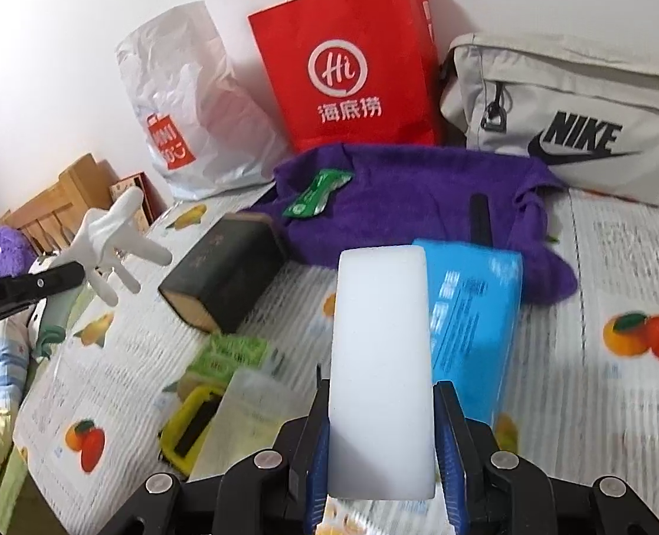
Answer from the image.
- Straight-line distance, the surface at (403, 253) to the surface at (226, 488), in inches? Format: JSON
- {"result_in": 3.7}
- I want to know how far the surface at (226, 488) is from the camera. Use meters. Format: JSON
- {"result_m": 0.065}
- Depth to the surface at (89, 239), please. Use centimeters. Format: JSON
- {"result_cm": 24.3}
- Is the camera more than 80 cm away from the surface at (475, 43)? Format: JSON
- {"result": false}
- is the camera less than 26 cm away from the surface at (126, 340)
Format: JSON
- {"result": false}
